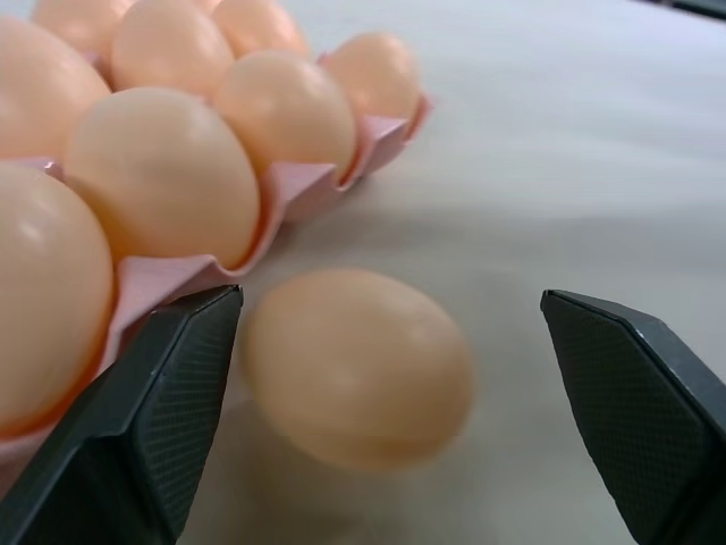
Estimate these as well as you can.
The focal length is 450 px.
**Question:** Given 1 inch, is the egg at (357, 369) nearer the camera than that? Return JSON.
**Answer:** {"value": false}

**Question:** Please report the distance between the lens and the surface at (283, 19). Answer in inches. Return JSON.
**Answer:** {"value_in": 6.7}

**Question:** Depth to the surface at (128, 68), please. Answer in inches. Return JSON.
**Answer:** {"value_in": 5.1}

